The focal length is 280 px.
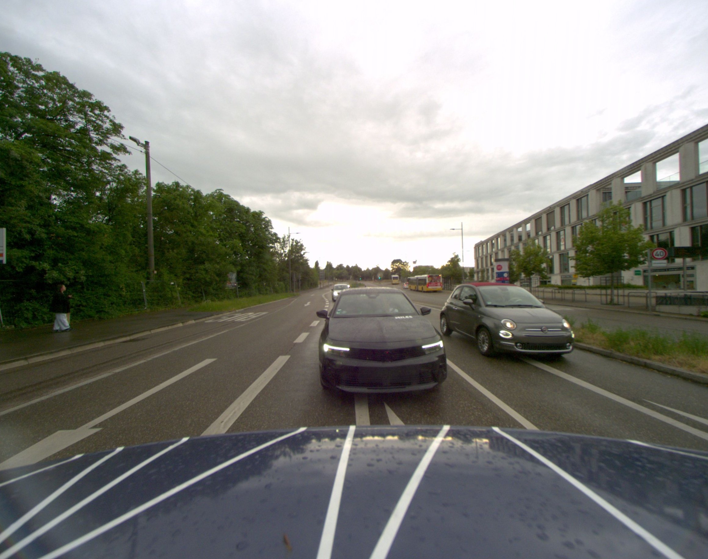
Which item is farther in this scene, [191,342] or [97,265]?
[97,265]

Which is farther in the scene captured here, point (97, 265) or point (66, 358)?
point (97, 265)

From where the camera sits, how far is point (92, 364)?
6.80 m

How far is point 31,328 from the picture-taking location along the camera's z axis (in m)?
11.1

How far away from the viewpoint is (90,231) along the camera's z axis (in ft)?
41.2

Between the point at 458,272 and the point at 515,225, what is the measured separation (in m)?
29.6

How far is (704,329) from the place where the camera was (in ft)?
33.7

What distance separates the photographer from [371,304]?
202 inches

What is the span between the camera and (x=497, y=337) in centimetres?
531

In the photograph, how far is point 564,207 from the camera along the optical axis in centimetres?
4759

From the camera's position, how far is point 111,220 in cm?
1671

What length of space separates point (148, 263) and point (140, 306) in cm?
701

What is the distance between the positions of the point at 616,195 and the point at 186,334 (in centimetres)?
4886

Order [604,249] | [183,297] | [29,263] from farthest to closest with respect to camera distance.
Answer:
[183,297]
[604,249]
[29,263]

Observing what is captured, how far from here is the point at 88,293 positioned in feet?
44.8

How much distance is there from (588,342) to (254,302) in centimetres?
2140

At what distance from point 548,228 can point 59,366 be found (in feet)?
208

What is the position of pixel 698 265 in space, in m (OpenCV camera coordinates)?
(32.40, -1.31, 26.18)

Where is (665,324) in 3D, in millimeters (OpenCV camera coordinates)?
(12947, 1876, 11518)

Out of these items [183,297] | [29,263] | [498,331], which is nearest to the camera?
[498,331]

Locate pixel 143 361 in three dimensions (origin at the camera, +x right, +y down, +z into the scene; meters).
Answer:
(-5.12, 2.02, 6.72)

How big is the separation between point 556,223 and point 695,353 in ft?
178
